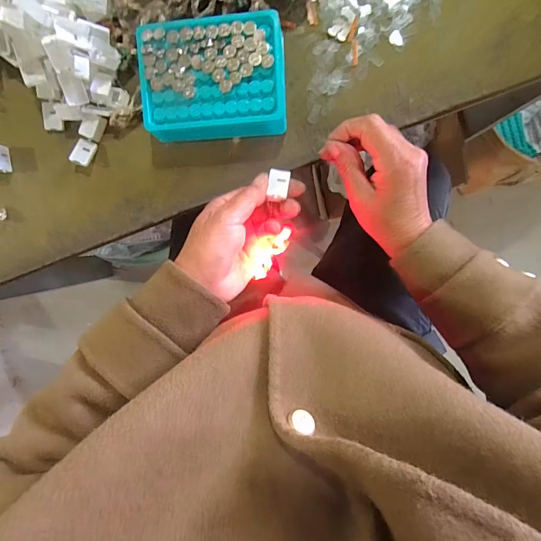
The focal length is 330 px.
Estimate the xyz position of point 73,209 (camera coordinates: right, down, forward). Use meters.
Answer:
(-0.209, -0.065, 0.356)

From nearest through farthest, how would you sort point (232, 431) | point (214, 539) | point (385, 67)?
point (214, 539)
point (232, 431)
point (385, 67)

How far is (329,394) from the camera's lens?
0.20 metres

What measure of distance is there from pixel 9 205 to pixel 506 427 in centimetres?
46.8

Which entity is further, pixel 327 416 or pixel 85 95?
pixel 85 95

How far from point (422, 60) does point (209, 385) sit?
34.7cm

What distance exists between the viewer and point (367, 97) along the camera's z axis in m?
0.33

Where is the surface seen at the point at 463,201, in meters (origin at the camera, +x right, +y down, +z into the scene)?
(0.556, -0.199, 0.967)

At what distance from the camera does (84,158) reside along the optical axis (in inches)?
13.51

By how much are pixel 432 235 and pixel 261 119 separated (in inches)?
7.29

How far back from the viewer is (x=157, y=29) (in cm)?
29.9

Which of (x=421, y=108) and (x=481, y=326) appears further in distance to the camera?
(x=421, y=108)

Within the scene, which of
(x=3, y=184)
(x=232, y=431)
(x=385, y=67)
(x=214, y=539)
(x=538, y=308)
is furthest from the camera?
(x=3, y=184)

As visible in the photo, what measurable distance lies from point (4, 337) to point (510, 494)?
140.4 cm

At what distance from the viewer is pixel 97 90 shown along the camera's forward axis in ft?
1.07

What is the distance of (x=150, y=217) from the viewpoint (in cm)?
35.4

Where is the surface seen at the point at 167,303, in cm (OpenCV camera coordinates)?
(-8.1, 2.6, 26.4)

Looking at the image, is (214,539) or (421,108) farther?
(421,108)

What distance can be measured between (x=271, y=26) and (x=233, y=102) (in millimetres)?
71

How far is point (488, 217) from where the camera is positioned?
3.087 ft

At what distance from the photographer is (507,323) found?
27.2cm

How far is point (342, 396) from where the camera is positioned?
0.19 metres

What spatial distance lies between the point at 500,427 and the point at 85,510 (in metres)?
0.19
